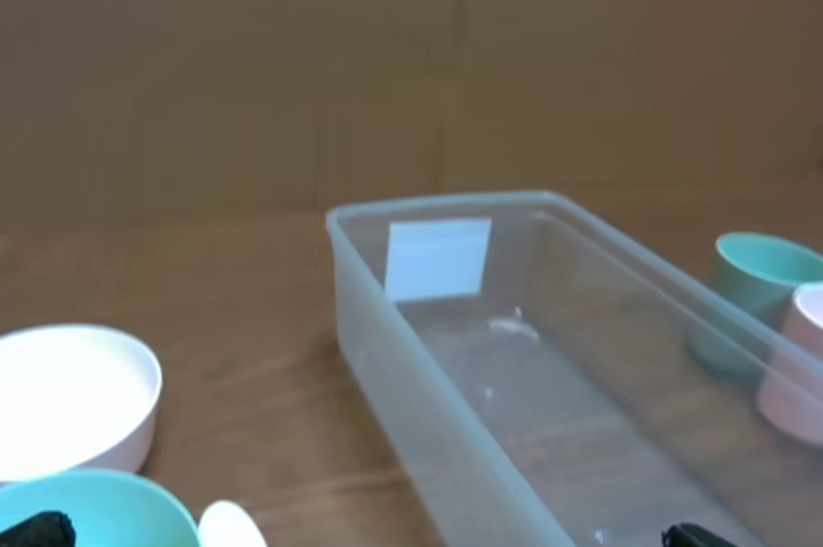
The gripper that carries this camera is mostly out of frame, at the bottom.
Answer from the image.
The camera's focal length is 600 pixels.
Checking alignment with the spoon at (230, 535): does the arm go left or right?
left
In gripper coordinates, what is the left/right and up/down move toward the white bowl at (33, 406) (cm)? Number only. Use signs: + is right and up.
(-20.2, -12.6)
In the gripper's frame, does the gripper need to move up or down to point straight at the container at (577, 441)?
down
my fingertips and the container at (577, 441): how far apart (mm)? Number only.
315
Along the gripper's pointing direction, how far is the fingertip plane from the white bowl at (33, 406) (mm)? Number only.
231
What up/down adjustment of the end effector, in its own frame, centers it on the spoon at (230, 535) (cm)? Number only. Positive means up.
-15.1
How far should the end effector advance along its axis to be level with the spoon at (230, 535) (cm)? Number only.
15.3
